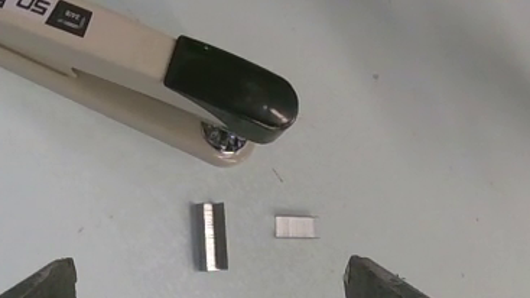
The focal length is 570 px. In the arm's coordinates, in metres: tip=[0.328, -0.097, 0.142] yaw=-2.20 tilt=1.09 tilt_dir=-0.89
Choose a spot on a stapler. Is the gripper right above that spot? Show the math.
Stapler: at (132, 67)
Where the gripper would land: (87, 275)
Error right in the picture ≈ 0.006 m
Error up in the picture ≈ 0.087 m
Picture right, in the arm's axes = (cos(yaw), sin(yaw)) = (cos(-2.20), sin(-2.20)) = (-0.589, -0.808)
Picture up, in the arm's axes = (-sin(yaw), cos(yaw)) = (0.808, -0.589)
Move = error right · picture right + error up · picture up = 0.006 · (-0.589, -0.808) + 0.087 · (0.808, -0.589) = (0.067, -0.056) m
Target = tip + move = (0.328, -0.097) + (0.067, -0.056) = (0.395, -0.153) m
Distance to move = √(0.067² + (-0.056)²) = 0.087 m
Lined up (within 0.02 m)? 0.087 ≥ 0.02, so no
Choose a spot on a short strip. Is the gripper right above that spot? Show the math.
Short strip: at (208, 237)
Where the gripper would land: (87, 275)
Error right in the picture ≈ 0.064 m
Error up in the picture ≈ 0.019 m
Picture right, in the arm's axes = (cos(yaw), sin(yaw)) = (cos(-2.20), sin(-2.20)) = (-0.589, -0.808)
Picture up, in the arm's axes = (-sin(yaw), cos(yaw)) = (0.808, -0.589)
Move = error right · picture right + error up · picture up = 0.064 · (-0.589, -0.808) + 0.019 · (0.808, -0.589) = (-0.022, -0.063) m
Target = tip + move = (0.328, -0.097) + (-0.022, -0.063) = (0.306, -0.160) m
Distance to move = √((-0.022)² + (-0.063)²) = 0.067 m
Lined up (within 0.02 m)? 0.067 ≥ 0.02, so no
